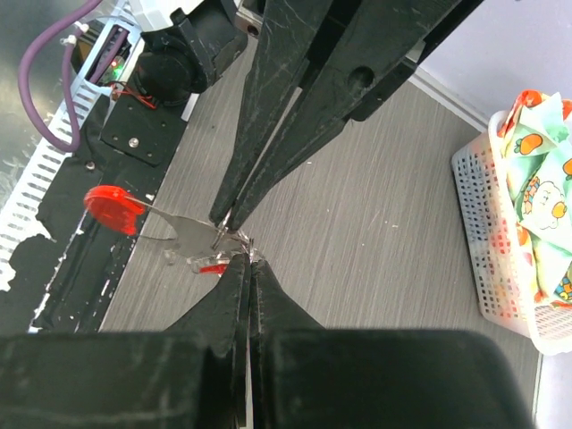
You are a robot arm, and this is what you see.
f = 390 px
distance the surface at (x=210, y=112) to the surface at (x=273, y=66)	36.6 cm
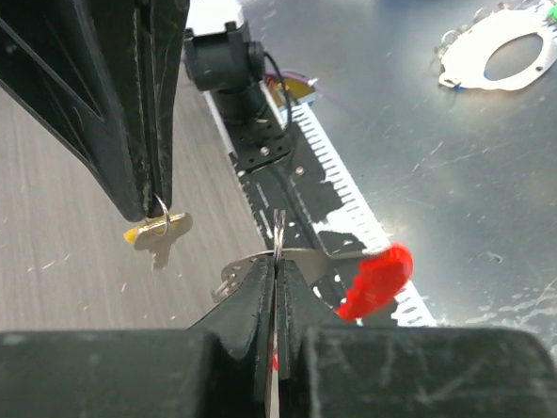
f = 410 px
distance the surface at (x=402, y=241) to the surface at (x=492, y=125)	19.7 cm
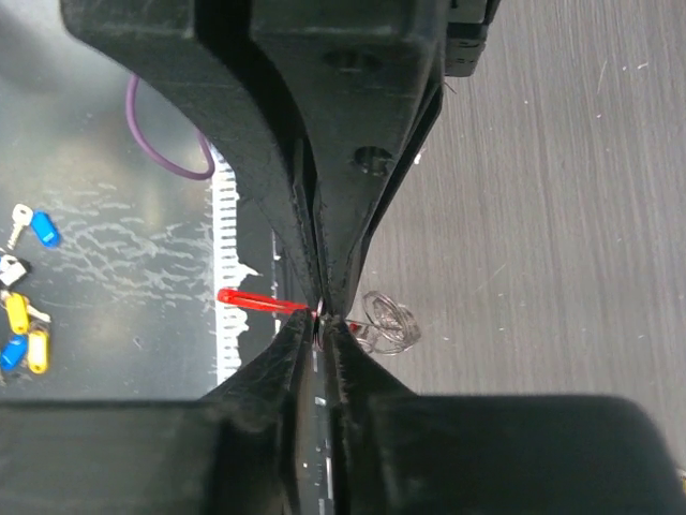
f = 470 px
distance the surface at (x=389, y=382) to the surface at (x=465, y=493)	5.8 cm
